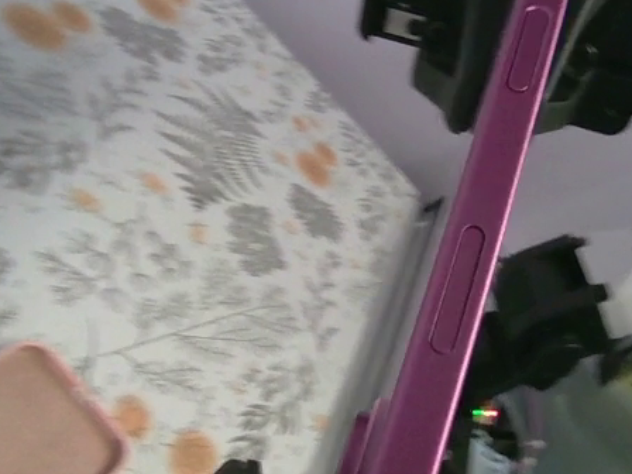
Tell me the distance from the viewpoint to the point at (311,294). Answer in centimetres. Roughly 45.8 centimetres from the viewpoint.
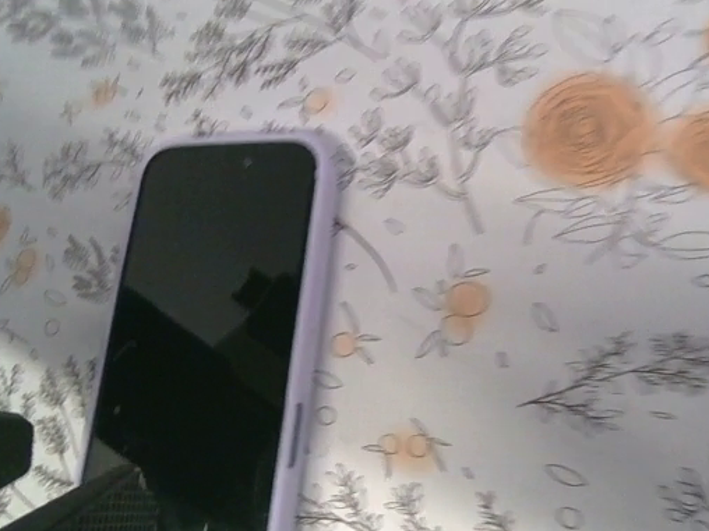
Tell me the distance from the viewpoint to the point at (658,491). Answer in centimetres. Roughly 14.8 centimetres from the viewpoint.
